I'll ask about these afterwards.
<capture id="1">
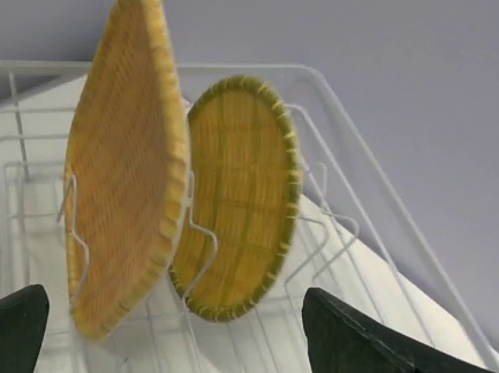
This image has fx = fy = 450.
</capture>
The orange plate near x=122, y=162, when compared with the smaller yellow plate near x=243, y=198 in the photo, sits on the left.
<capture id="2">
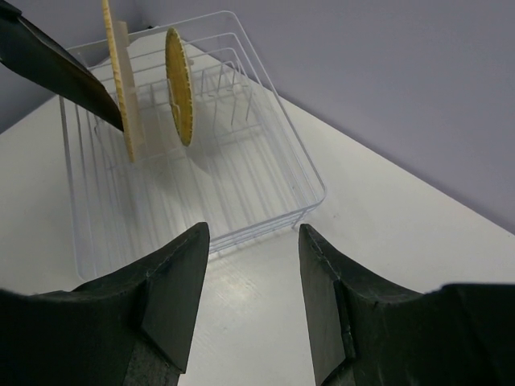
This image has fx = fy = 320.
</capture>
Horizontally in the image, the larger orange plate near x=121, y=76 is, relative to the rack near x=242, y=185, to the left.
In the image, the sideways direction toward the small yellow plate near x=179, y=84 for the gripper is left.
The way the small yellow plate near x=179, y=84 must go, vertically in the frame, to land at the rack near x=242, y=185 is down.
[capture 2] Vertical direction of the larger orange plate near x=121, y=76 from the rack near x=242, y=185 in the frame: up
